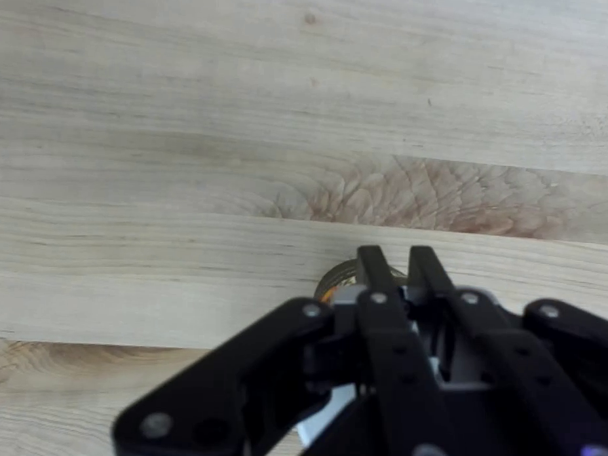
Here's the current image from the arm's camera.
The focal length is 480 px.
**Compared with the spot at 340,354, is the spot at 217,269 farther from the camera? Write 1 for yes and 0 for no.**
1

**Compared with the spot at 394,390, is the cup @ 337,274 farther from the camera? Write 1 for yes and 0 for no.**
1

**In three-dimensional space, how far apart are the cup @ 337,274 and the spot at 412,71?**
12.2 cm

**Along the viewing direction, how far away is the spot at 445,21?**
26.1 cm

